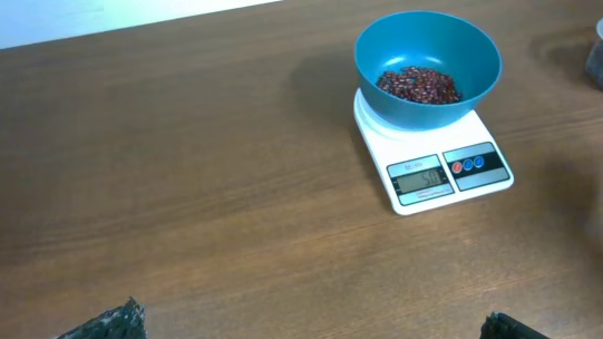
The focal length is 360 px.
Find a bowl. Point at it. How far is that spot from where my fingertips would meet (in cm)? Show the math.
Where the fingertips would meet: at (314, 329), depth ≈ 9.5 cm
Bowl: at (420, 38), depth ≈ 48.0 cm
Forward = object depth - fingertip depth = 48.0 - 9.5 = 38.5 cm
Right of the fingertips ≈ 13.7 cm
Down from the fingertips ≈ -25.1 cm
Total distance = √(forward² + right² + down²) = √(38.5² + 13.7² + (-25.1)²) = 48.0 cm
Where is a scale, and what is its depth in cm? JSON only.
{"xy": [443, 166], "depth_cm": 43.9}
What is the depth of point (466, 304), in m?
0.375
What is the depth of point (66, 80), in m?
0.556
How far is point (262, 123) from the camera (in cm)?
50.5
